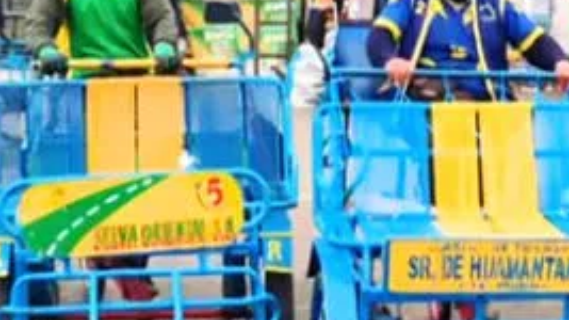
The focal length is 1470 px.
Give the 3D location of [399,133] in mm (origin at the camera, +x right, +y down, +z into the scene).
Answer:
(459, -106, 5867)

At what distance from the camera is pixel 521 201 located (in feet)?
19.2

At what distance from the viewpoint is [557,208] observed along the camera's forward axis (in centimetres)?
586

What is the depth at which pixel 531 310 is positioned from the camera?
734 cm

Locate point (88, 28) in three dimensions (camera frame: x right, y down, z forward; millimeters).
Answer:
(-893, -598, 6737)

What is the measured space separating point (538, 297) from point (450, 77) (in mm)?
1535

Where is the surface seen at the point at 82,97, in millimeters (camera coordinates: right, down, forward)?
(-857, -267, 6276)

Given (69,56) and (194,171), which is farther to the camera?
(69,56)

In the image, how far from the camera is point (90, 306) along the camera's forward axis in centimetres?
532

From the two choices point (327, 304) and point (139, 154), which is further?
point (139, 154)

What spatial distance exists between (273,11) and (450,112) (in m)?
10.1

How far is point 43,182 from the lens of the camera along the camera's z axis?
5349 mm

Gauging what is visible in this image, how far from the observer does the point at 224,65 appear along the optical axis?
263 inches

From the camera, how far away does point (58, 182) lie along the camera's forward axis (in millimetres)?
5311

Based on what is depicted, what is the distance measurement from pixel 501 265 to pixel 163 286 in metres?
2.98

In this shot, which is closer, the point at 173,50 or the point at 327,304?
the point at 327,304

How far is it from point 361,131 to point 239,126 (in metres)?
0.75

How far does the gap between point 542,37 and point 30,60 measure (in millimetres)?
2694

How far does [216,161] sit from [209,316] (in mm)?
780

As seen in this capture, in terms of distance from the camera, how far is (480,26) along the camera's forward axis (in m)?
6.38

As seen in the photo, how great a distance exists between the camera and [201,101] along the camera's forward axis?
638 cm
